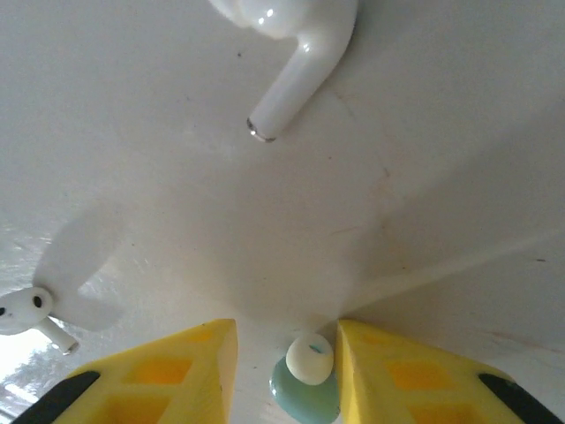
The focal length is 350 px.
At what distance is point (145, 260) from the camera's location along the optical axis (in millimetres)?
100

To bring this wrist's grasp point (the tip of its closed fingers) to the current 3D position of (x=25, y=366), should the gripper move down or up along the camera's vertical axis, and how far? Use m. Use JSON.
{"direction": "down", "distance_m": 0.044}

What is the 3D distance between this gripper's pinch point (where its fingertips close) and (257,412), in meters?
0.052

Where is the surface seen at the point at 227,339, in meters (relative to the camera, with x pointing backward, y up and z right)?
(-0.080, -0.030, -0.012)

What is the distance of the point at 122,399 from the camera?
5.8 centimetres

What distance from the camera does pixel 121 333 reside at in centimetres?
12.6

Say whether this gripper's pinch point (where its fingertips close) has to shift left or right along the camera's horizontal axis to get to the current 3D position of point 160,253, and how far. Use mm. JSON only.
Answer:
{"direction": "left", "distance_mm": 35}

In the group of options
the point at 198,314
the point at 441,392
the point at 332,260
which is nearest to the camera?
the point at 441,392

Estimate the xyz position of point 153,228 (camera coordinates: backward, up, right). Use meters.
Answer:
(-0.092, -0.004, -0.034)

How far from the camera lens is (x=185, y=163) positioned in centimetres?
7.8

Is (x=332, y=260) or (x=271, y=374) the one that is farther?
(x=271, y=374)

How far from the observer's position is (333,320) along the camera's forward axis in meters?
0.090

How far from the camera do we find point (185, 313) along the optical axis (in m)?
0.107

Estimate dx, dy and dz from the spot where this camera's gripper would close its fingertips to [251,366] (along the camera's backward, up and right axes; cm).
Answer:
(-1.8, -1.6, -1.1)

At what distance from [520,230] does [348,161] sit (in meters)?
0.034

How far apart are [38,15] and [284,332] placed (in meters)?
0.094

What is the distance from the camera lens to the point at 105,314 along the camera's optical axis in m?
0.123

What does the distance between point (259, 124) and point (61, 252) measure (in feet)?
0.286

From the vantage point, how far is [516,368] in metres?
0.080

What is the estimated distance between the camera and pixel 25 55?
0.076 metres

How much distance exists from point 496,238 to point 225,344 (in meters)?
0.060

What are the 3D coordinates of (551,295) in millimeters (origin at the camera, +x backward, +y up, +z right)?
(-68, -17, 54)

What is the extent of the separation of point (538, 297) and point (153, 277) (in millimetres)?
96

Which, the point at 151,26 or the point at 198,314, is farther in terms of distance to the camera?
the point at 198,314

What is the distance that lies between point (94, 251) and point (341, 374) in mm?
79

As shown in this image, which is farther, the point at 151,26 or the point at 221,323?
the point at 221,323

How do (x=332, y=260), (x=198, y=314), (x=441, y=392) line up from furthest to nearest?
1. (x=198, y=314)
2. (x=332, y=260)
3. (x=441, y=392)
